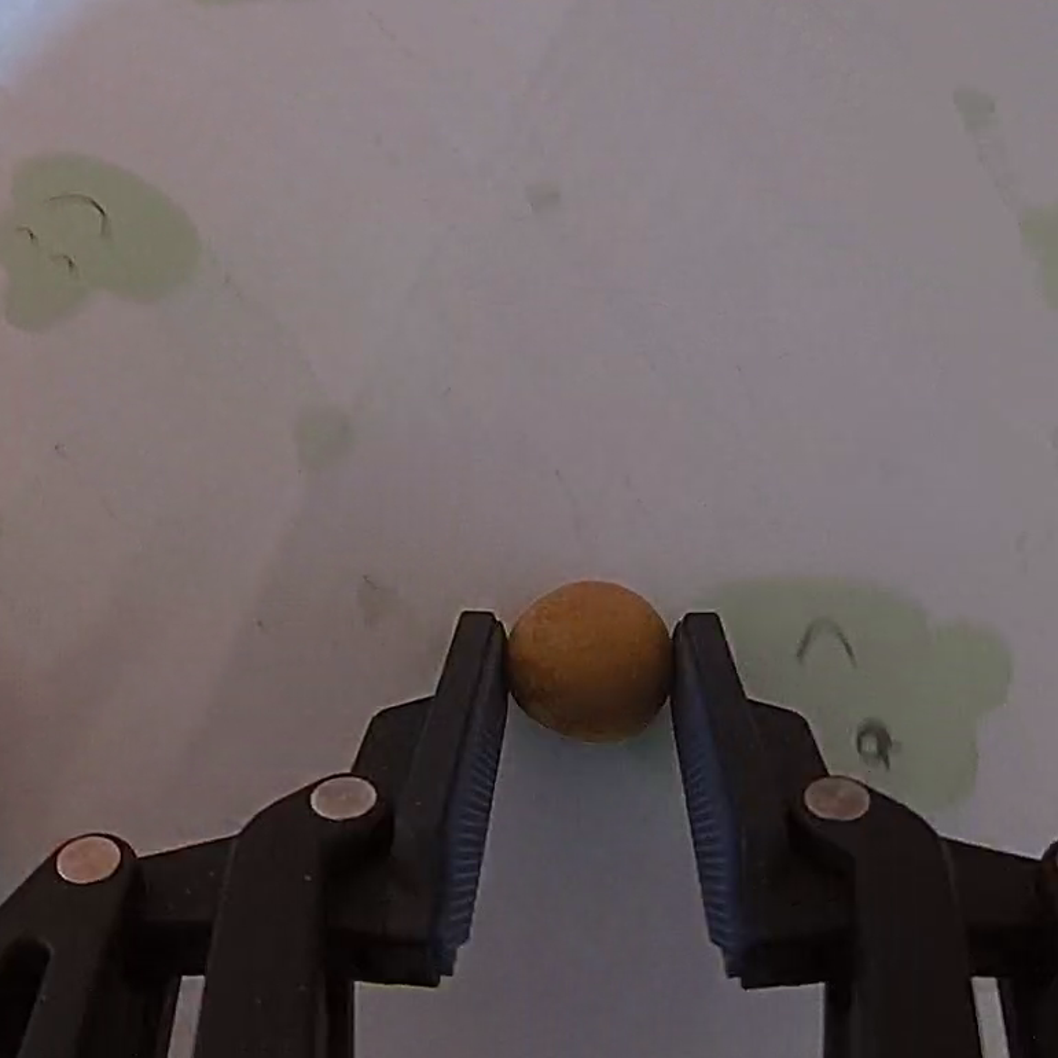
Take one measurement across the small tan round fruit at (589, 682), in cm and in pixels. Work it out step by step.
Actual size ≈ 2.3 cm
Opposite edges: (589, 581), (589, 741)
Size in the image = 741 - 581 = 160 px
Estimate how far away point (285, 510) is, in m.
0.138
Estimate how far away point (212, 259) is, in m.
0.158
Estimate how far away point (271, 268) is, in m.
0.157
